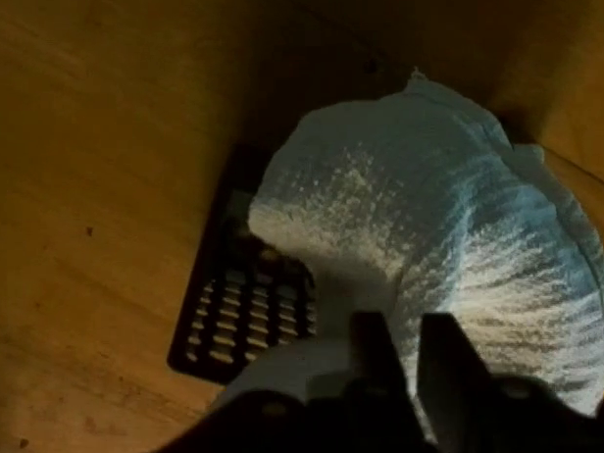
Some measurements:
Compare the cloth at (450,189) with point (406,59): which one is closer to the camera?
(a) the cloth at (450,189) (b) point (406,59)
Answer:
a
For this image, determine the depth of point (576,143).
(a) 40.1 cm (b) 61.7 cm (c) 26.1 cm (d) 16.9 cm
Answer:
a
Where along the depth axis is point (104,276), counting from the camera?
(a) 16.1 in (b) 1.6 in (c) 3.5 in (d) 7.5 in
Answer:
a
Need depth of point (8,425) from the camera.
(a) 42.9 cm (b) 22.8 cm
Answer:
a
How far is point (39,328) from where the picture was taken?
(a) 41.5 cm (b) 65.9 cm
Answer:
a
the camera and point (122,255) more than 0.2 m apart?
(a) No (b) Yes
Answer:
b
